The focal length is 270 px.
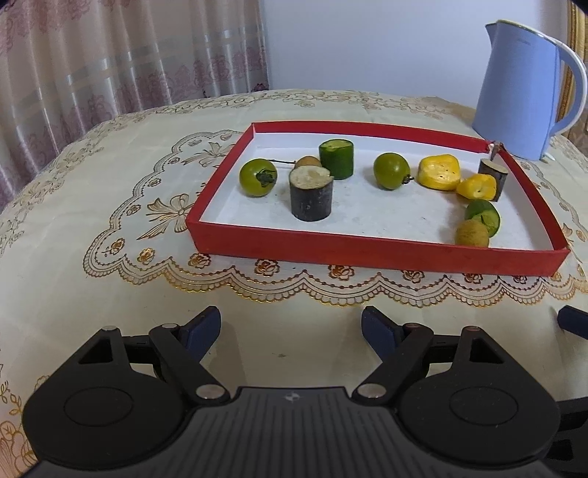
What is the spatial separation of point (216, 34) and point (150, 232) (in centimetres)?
107.9

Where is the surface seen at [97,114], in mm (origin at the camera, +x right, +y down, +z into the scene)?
(-620, -414, 639)

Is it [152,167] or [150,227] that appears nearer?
[150,227]

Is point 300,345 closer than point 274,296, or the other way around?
point 300,345

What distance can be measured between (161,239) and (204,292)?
0.076 m

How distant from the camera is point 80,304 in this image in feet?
0.570

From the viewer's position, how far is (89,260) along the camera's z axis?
21.0cm

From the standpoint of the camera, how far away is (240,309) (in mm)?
172

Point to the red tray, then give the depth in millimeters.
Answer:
(368,254), 174 millimeters

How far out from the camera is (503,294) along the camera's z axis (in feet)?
0.528

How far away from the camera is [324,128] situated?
30.2cm

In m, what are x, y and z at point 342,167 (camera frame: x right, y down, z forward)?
(0.047, -0.072, 0.251)

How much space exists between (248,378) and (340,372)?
50 millimetres

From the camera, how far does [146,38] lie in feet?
2.052

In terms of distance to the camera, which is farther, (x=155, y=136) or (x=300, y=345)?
(x=155, y=136)

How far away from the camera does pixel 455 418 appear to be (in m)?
0.044

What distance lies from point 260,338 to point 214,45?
1181 millimetres

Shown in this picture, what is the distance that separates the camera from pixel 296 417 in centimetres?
5.2
